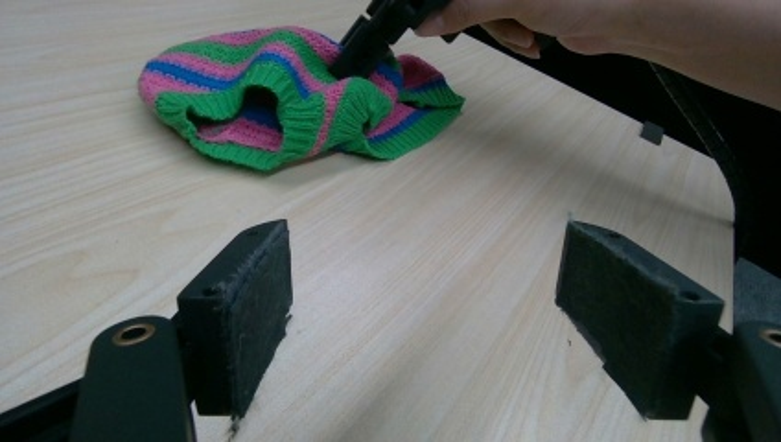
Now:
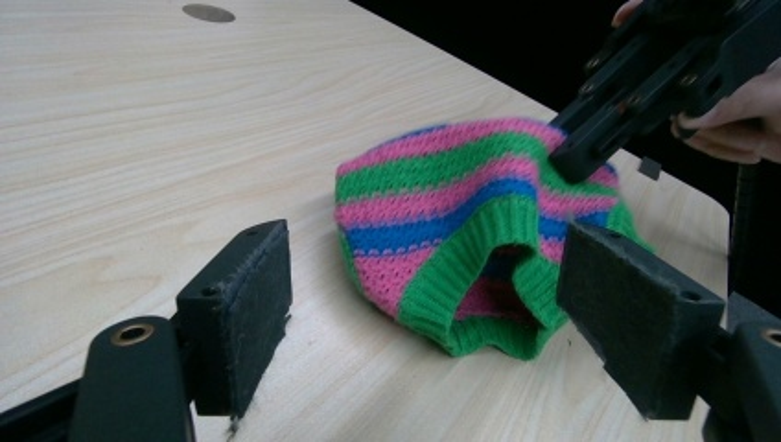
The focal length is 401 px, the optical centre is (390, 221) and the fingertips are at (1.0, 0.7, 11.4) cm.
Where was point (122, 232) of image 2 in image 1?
[96, 225]
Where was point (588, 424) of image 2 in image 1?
[591, 403]
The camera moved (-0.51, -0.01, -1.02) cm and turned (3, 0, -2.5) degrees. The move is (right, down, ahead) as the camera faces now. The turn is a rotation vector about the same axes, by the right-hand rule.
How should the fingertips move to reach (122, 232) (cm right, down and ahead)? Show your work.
Match in image 1: (96, 225)
Lens distortion: small
Without the rotation = (96, 225) rotated by (-3, 0, 2.5) degrees = (95, 233)
Parallax in x = 95 - 122 = -27 px
Pixels from centre = 95 - 390 = -295 px
Depth = (focal length × move right - pixels from centre × move ahead) / parallax = (401 × (-0.51) - (-295) × (-1.02)) / (-27) = (-204.51 - 300.9) / (-27) = -505.41 / (-27) = 18.7 cm
Right of the camera = (x - centre x) × depth / focal length = (122 - 390) × 18.7 / 401 = -12.5 cm
Down from the camera = (y - centre y) × depth / focal length = (232 - 221) × 18.7 / 401 = 0.5 cm
Offset = (right, down, depth) - fingertips = (-12.5, 0.5, 18.7) - (1.0, 0.7, 11.4) = (-13.5, -0.2, 7.3) cm
Between the fingers? no
